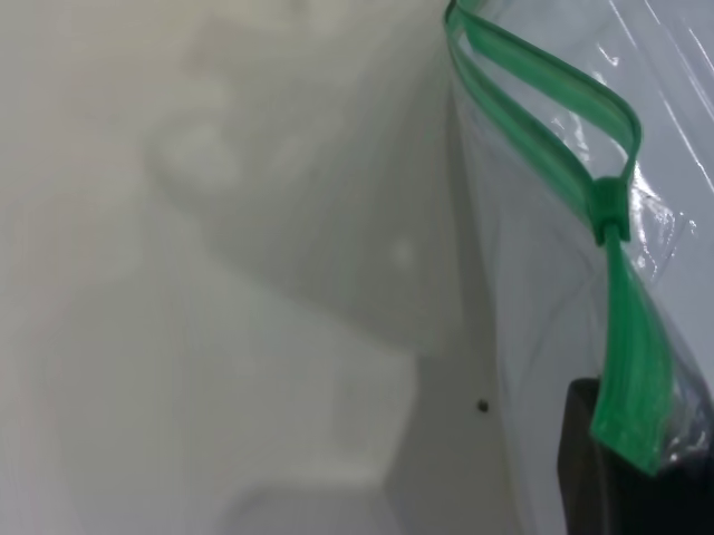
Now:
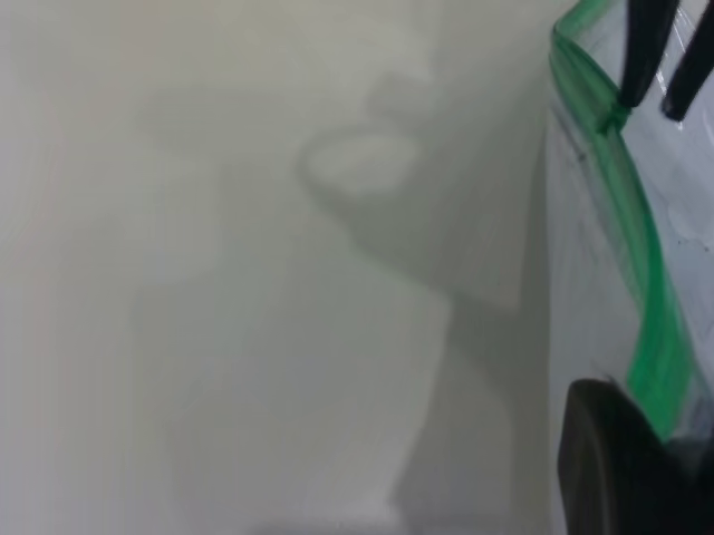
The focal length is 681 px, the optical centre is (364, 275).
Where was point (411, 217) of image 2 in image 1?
[286, 255]
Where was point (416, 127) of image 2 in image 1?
[282, 148]
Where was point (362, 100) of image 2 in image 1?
[216, 124]
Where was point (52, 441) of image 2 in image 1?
out of view
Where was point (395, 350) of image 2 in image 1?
[283, 415]
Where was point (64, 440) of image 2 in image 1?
out of view
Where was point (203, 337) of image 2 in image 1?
[55, 433]
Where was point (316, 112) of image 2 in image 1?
[164, 143]
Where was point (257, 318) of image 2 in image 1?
[117, 401]
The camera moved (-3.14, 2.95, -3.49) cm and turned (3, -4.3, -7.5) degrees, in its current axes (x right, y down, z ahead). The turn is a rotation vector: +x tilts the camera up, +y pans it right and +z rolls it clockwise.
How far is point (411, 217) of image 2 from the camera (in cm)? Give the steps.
Match in image 1: (286, 255)
Lens distortion: small
With the camera's turn undone = (286, 255) rotated by (-3, 4.3, 7.5) degrees = (338, 284)
Parallax in x = 338 - 411 = -73 px
Pixels from centre = 338 - 364 = -26 px
Depth = (focal length * move right - pixels from centre * move ahead) / parallax = (681 * (-3.14) - (-26) * (-3.49)) / (-73) = (-2138.34 - 90.74) / (-73) = -2229.08 / (-73) = 30.5 cm
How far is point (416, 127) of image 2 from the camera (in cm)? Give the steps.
Match in image 1: (282, 148)
Lens distortion: small
With the camera's turn undone = (282, 148) rotated by (-3, 4.3, 7.5) degrees = (349, 179)
Parallax in x = 349 - 416 = -67 px
Pixels from centre = 349 - 364 = -15 px
Depth = (focal length * move right - pixels from centre * move ahead) / parallax = (681 * (-3.14) - (-15) * (-3.49)) / (-67) = (-2138.34 - 52.35) / (-67) = -2190.69 / (-67) = 32.7 cm
